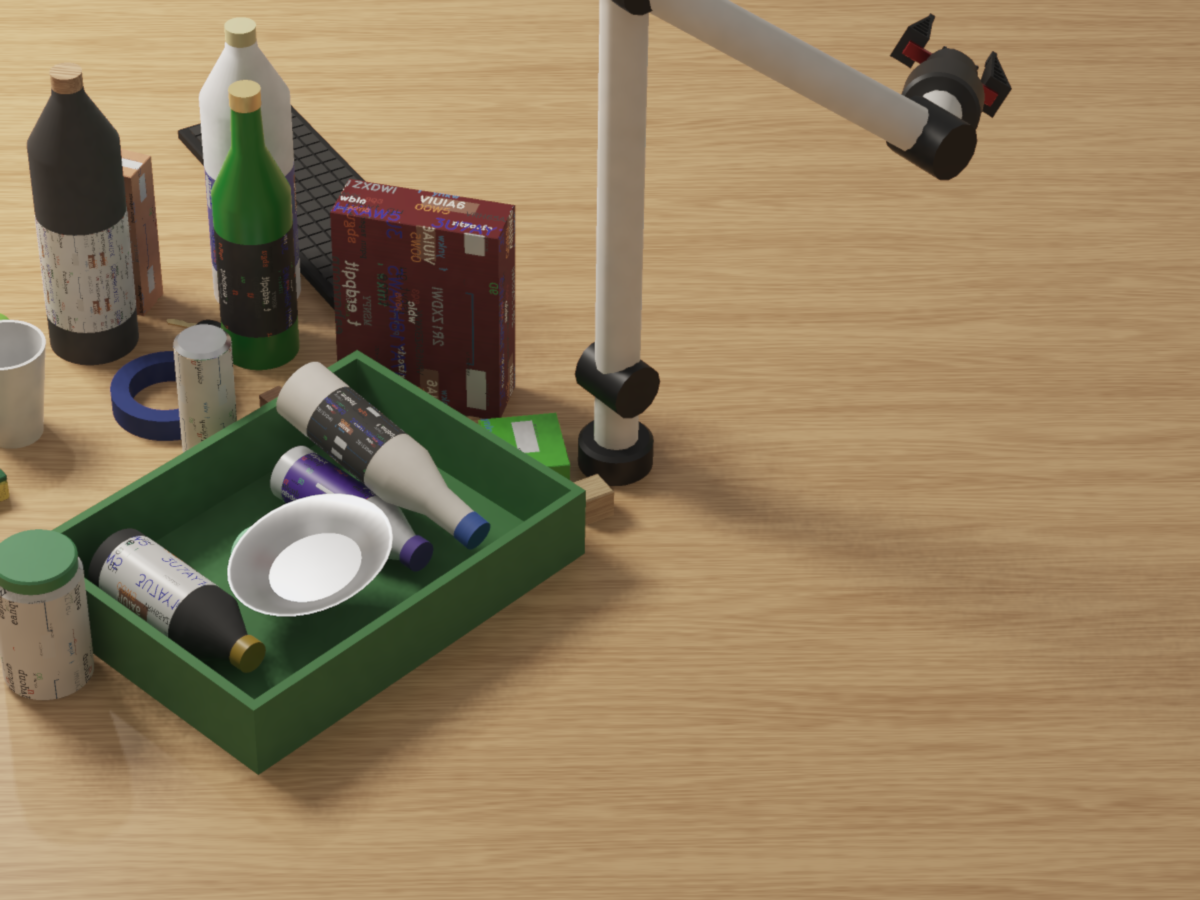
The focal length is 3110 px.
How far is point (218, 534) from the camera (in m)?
2.853
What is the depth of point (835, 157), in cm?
336.4
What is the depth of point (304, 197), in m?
3.258
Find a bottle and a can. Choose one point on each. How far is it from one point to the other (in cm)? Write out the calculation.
Bottle: at (174, 599), depth ~ 269.0 cm
Can: at (204, 382), depth ~ 286.6 cm
Gap in the image plane ~ 19.2 cm
Depth gap = 286.6 - 269.0 = 17.6 cm
Straight-line distance = sqrt(gap in the image plane**2 + depth gap**2) = sqrt(19.2**2 + 17.6**2) = 26.0 cm
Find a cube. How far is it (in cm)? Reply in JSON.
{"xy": [597, 498], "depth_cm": 286.2}
